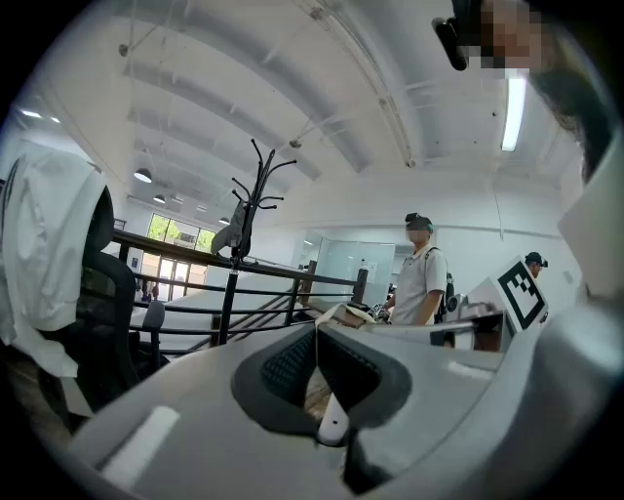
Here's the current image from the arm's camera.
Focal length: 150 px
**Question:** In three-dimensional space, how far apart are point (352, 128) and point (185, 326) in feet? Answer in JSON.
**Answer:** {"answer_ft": 15}

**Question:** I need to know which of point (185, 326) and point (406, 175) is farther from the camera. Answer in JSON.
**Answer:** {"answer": "point (406, 175)"}

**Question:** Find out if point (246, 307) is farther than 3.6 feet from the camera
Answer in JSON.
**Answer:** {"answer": true}

